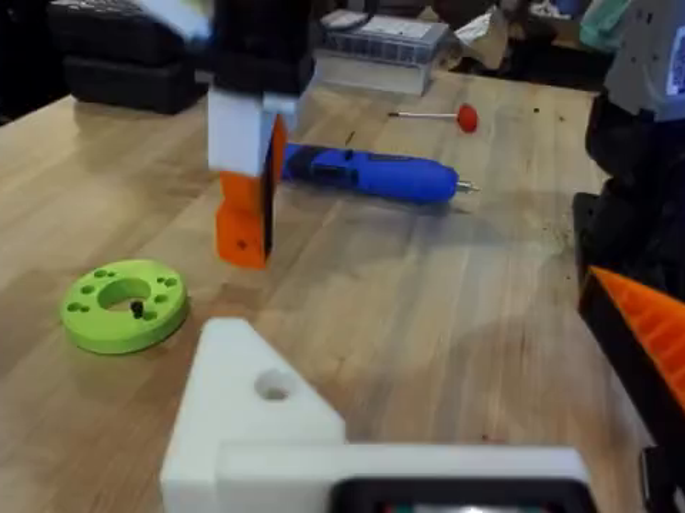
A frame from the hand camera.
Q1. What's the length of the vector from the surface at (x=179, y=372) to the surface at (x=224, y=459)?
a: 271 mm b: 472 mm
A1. a

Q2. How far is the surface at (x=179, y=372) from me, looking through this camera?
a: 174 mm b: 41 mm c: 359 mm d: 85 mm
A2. c

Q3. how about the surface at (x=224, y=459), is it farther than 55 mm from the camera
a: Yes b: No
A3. a

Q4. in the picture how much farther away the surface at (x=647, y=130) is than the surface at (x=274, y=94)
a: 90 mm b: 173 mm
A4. a

